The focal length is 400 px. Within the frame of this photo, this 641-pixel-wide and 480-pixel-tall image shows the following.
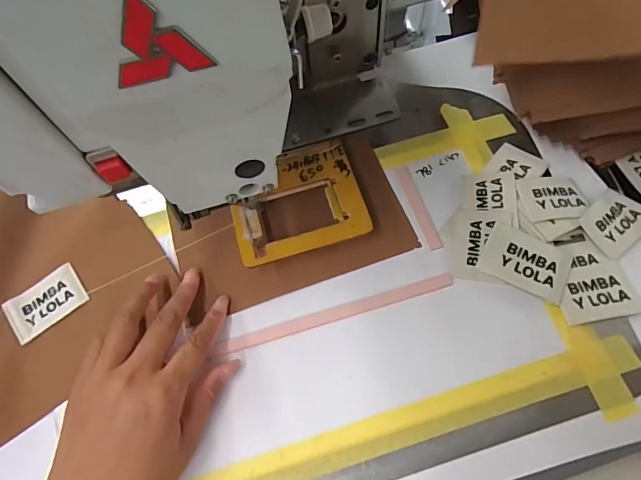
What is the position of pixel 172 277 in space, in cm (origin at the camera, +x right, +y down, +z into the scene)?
(-11.8, 3.0, 32.2)

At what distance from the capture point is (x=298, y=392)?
287 mm

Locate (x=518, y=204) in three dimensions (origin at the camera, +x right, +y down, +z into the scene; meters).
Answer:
(0.159, -0.029, 0.323)

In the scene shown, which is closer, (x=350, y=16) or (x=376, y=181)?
(x=350, y=16)

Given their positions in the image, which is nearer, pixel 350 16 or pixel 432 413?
pixel 432 413

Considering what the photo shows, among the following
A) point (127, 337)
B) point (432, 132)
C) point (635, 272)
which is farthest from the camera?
point (432, 132)

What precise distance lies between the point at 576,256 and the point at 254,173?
25.4 centimetres

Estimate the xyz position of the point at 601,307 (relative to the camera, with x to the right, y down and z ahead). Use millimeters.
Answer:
(205, 49, 293)

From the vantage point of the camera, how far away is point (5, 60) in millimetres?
148

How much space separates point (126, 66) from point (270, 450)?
24.3 cm

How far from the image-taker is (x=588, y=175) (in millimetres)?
343

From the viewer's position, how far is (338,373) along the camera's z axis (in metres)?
0.291

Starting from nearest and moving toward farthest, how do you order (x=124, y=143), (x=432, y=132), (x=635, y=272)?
(x=124, y=143), (x=635, y=272), (x=432, y=132)

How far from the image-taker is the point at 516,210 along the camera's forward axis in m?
0.321

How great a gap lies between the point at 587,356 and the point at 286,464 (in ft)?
0.726

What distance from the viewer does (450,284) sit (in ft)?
1.021

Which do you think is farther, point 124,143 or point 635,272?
point 635,272

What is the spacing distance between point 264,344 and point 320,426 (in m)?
0.070

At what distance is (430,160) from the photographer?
363mm

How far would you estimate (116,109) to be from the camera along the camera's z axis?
0.173m

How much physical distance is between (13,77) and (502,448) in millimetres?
333

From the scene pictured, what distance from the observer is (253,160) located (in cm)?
23.3

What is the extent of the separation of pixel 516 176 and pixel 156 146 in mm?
281
